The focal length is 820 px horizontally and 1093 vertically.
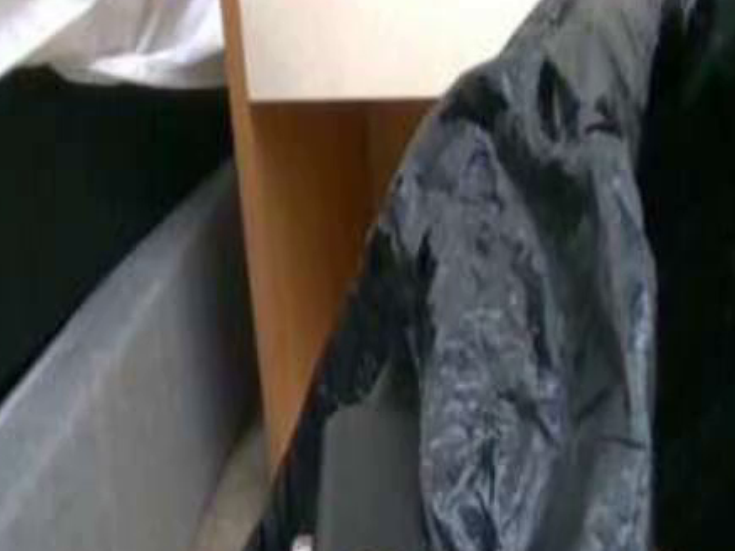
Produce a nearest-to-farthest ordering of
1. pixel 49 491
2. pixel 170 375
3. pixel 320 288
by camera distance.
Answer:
pixel 49 491, pixel 170 375, pixel 320 288

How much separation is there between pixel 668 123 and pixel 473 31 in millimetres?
347

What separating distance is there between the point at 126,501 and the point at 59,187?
15.9 cm

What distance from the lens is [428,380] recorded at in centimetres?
11.0

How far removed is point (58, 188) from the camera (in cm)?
52.0

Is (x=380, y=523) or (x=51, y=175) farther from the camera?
(x=51, y=175)

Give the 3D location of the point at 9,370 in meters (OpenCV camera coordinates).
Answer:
(-0.209, 0.042, 0.478)

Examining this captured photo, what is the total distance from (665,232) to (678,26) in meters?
0.037

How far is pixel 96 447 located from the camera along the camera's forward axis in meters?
0.507

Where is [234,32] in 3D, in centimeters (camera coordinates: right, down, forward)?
(-8.4, -11.4, 53.5)

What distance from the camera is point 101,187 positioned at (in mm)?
570

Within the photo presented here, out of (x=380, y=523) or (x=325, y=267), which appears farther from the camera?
(x=325, y=267)

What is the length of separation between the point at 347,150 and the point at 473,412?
2.217 feet

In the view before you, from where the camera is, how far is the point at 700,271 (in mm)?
187

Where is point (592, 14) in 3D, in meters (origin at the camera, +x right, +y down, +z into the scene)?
(0.037, -0.032, 0.139)

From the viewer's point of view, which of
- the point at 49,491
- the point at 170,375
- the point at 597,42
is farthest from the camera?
the point at 170,375

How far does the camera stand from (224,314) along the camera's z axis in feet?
2.356

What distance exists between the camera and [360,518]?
107mm

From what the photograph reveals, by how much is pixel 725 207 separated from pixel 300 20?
37.8 centimetres

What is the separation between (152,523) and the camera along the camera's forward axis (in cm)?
57.1

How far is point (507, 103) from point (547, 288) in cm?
2.8

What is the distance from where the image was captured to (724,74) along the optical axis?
0.165m
